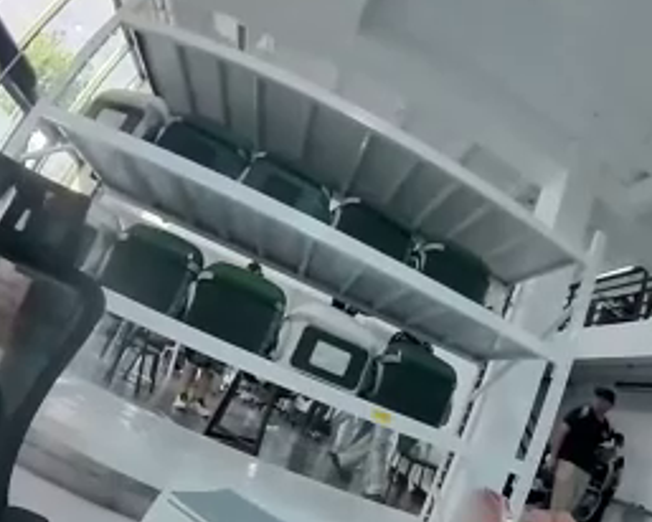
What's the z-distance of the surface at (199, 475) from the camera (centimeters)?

It's about 112.2 centimeters away.

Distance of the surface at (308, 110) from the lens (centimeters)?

The depth is 149.1 centimeters.

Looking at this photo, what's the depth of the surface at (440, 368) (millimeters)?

About 1283 millimeters.

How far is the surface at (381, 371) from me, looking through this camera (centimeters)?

Looks like 126.7 centimeters.

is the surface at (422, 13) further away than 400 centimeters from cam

no

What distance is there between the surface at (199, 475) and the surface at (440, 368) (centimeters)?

~90.1 centimeters

